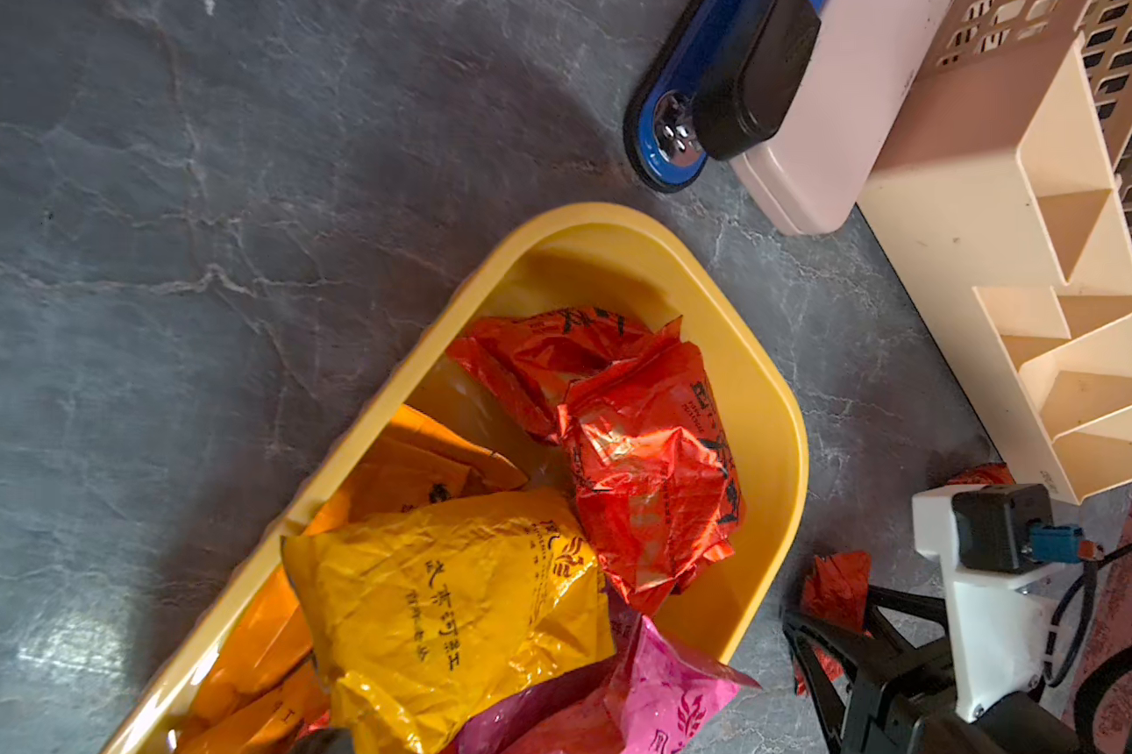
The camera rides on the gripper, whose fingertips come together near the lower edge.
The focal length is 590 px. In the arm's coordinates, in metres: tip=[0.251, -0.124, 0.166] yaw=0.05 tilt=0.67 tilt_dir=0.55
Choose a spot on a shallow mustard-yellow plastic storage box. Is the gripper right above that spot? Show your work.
Shallow mustard-yellow plastic storage box: pixel (588, 255)
Where the gripper would land: (473, 575)
Error right in the image: about 0.059 m
Error up in the image: about 0.083 m
Image right, in the arm's axes = (cos(yaw), sin(yaw)) = (cos(0.05), sin(0.05)) = (0.999, 0.050)
Image up, in the arm's axes = (-sin(yaw), cos(yaw)) = (-0.050, 0.999)
Move = error right * image right + error up * image up = 0.059 * (0.999, 0.050) + 0.083 * (-0.050, 0.999) = (0.055, 0.086) m
Goal = tip + move = (0.251, -0.124) + (0.055, 0.086) = (0.306, -0.038) m
Length of the move = sqrt(0.055^2 + 0.086^2) = 0.102 m
Lined up (within 0.02 m)? 0.102 >= 0.02, so no
